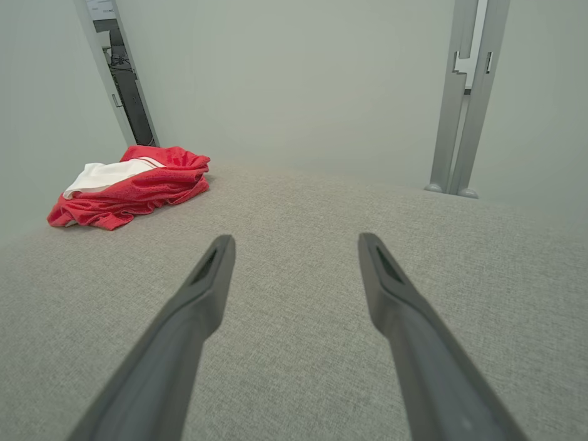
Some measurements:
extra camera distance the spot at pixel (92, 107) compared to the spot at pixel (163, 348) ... 72.4 centimetres.
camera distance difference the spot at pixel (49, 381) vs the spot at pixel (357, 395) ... 3.5 centimetres.
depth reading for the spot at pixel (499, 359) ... 19.5 centimetres.
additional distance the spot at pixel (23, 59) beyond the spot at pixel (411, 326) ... 57.6 centimetres.
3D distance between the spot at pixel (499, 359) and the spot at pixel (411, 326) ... 17.2 centimetres.
